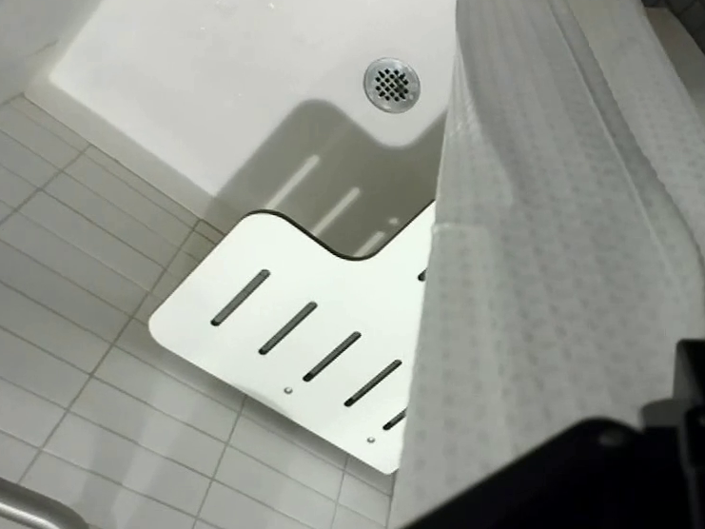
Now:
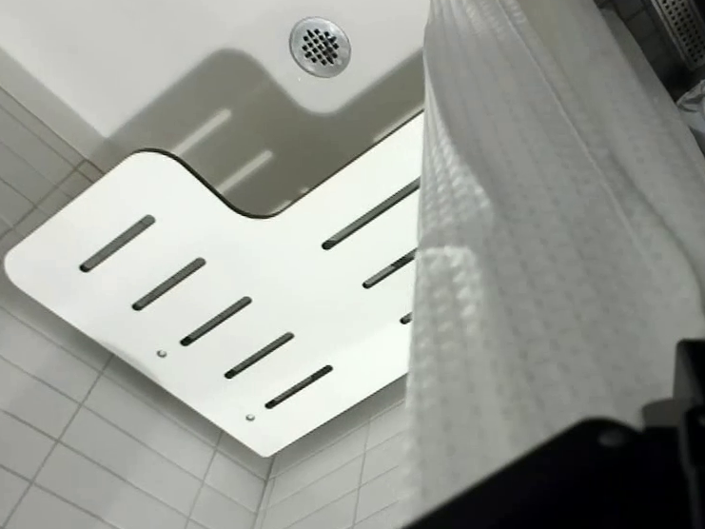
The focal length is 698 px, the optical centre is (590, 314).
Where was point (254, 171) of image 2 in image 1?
[344, 209]
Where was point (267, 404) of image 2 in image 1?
[385, 426]
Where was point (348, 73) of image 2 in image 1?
[420, 106]
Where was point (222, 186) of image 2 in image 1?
[317, 228]
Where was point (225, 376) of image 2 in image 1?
[345, 404]
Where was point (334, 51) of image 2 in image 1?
[405, 87]
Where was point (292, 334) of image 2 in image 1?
[400, 361]
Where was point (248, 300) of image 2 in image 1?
[358, 334]
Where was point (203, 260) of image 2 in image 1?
[314, 303]
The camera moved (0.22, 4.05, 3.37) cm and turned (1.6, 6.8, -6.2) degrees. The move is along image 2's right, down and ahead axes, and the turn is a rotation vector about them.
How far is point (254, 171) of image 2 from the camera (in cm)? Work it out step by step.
Match in image 1: (344, 209)
Lens distortion: small
Without the rotation = (344, 209) rotated by (-1.6, -6.8, 6.2) degrees = (260, 192)
Disparity in y = 192 - 171 = 21 px
Pixels from centre = 192 - 314 = -122 px
Depth = (focal length × move down - pixels from centre × move ahead) / disparity = (698 × 4.05 - (-122) × 3.37) / 21 = (2826.9 - (-411.14)) / 21 = 3238.04 / 21 = 154.2 cm
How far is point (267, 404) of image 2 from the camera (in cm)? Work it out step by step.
Match in image 1: (385, 426)
Lens distortion: small
Without the rotation = (385, 426) rotated by (-1.6, -6.8, 6.2) degrees = (277, 423)
Disparity in y = 423 - 404 = 19 px
Pixels from centre = 423 - 314 = 109 px
Depth = (focal length × move down - pixels from centre × move ahead) / disparity = (698 × 4.05 - 109 × 3.37) / 19 = (2826.9 - 367.33) / 19 = 2459.57 / 19 = 129.5 cm
